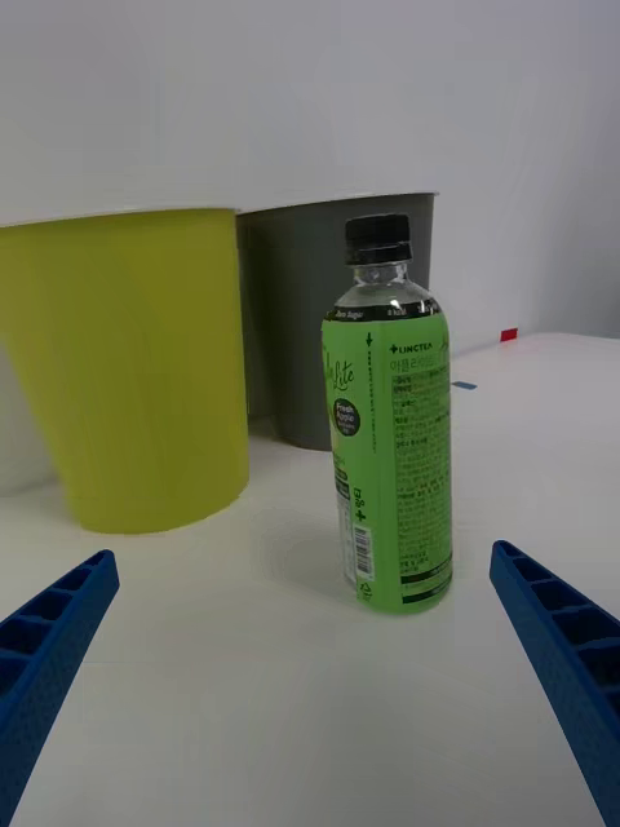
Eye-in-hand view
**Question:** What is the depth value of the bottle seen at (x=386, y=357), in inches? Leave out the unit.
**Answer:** 8.9

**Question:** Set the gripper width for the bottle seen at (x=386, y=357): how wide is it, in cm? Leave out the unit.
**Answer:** 5.8

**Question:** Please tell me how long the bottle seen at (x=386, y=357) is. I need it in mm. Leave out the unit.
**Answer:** 201

